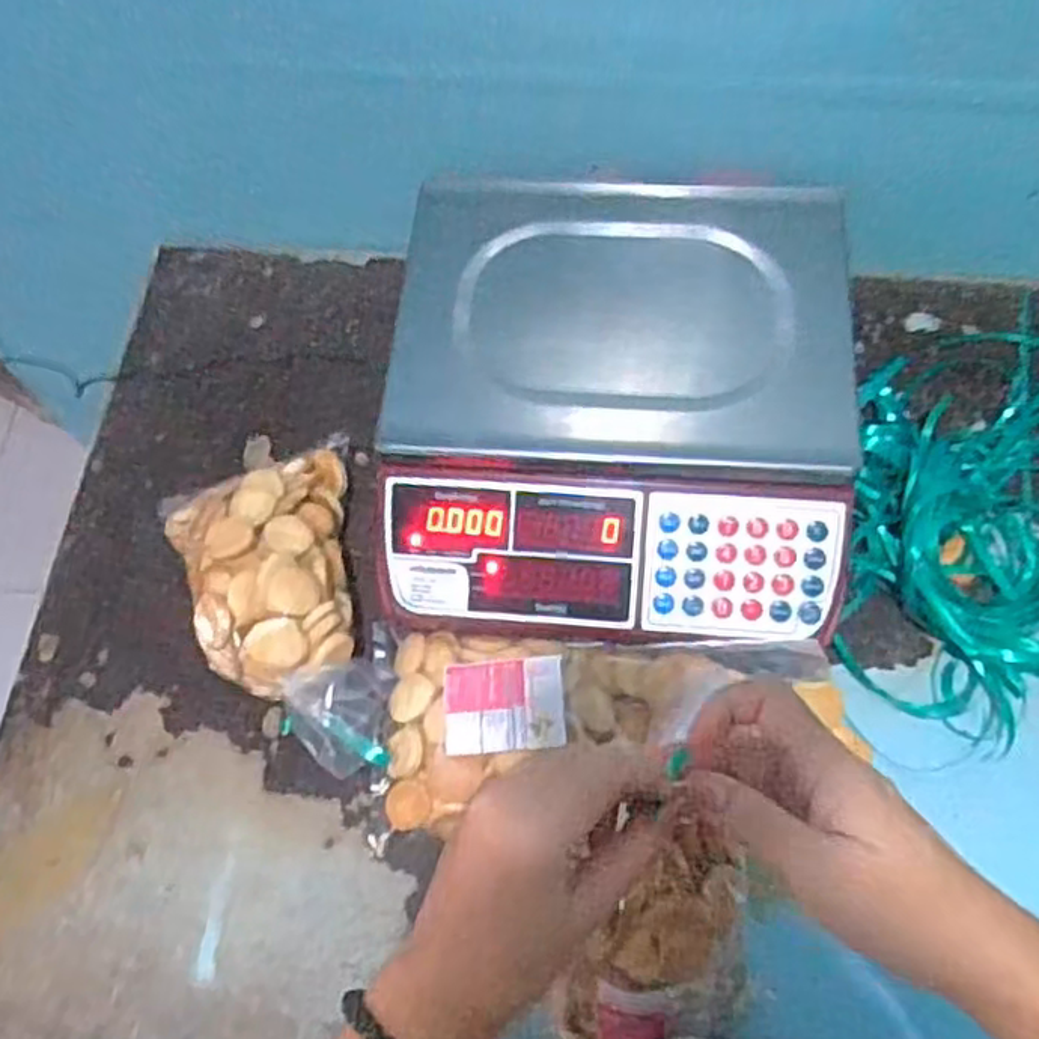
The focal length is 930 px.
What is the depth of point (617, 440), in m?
0.577
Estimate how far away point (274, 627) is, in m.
0.545
